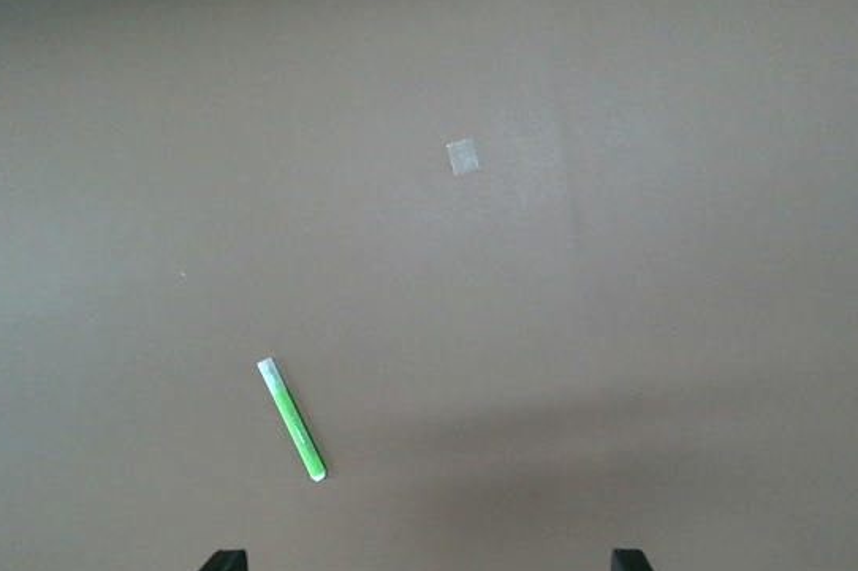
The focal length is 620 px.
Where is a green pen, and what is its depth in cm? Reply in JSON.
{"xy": [269, 372], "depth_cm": 61.0}
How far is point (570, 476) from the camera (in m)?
0.591
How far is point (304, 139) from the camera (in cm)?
58.2
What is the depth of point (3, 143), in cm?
61.8
